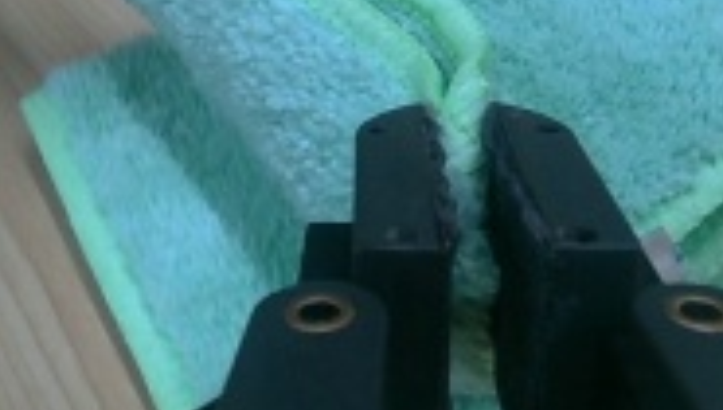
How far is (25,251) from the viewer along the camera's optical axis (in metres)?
0.17

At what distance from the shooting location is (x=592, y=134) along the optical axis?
11.5cm

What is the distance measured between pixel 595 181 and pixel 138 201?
105 mm

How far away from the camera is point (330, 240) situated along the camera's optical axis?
0.09 m

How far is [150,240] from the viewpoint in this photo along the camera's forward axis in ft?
0.52

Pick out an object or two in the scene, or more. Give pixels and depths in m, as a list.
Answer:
- towel (595, 33): 0.141 m

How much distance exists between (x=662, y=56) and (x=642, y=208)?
1.64 inches

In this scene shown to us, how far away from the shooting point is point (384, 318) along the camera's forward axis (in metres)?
0.07

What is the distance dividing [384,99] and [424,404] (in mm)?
41

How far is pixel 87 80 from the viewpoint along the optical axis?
0.18 metres

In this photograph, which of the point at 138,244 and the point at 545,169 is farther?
the point at 138,244

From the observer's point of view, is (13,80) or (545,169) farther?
(13,80)

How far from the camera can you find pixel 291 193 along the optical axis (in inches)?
4.34

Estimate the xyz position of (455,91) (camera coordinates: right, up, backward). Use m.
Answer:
(0.012, 0.014, -0.105)

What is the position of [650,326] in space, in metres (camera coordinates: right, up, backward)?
(0.023, -0.010, -0.069)

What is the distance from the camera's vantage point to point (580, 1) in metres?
0.15

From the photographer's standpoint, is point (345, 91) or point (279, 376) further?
point (345, 91)

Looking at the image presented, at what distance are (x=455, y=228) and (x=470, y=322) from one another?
12 mm
